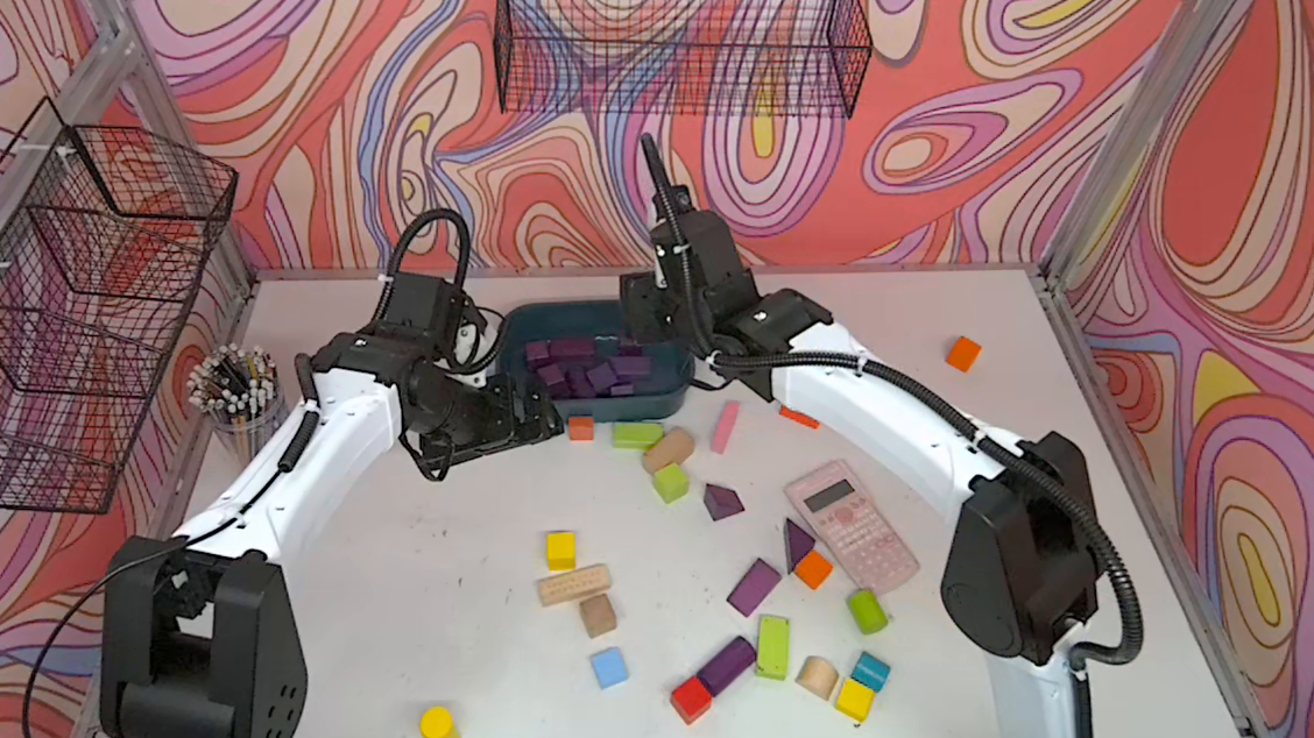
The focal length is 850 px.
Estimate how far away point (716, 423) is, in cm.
104.9
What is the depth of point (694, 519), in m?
0.984
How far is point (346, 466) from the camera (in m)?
0.563
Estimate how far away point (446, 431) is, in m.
0.745
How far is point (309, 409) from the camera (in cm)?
55.5
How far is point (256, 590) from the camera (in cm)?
44.6
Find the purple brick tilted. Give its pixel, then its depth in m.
(583, 383), 1.073 m
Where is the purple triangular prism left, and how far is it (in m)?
(720, 503), 0.965 m
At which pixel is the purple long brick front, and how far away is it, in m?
(737, 654), 0.861 m
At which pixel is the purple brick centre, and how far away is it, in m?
(760, 581), 0.926 m
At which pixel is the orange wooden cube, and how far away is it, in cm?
(962, 354), 111.7 cm
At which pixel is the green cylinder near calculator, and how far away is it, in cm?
(864, 607), 89.2 cm
